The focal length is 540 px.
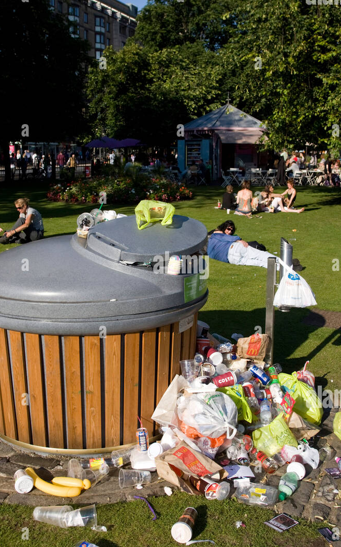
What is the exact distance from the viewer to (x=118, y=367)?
145 inches

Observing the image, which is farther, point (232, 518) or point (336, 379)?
point (336, 379)

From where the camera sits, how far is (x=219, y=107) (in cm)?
2981

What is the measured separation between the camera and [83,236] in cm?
437

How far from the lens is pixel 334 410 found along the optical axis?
186 inches

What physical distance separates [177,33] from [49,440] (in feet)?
142

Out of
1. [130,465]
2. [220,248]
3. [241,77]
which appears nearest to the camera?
[130,465]

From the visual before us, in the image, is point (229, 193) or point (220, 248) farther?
point (229, 193)

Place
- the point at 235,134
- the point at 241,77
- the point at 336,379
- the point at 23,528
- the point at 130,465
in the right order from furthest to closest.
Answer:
the point at 235,134 → the point at 241,77 → the point at 336,379 → the point at 130,465 → the point at 23,528

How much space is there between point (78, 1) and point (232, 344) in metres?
87.1

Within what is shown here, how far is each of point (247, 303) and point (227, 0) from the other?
132 ft

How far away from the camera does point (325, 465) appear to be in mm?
3886

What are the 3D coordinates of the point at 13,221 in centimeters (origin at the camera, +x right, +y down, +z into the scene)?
(-422, -141, 1472)

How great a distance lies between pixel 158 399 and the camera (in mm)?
3981

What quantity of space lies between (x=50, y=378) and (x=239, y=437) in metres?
1.44

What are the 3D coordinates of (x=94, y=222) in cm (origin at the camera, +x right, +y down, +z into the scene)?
(-66, -44, 475)

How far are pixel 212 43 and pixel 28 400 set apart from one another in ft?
145

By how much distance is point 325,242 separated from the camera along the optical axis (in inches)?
487

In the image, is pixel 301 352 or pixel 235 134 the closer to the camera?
pixel 301 352

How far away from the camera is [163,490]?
11.6ft

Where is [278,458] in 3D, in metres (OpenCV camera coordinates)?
(0.78, 1.34, 3.88)

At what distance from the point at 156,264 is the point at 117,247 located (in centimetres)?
32

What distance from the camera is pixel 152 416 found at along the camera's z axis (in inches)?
154
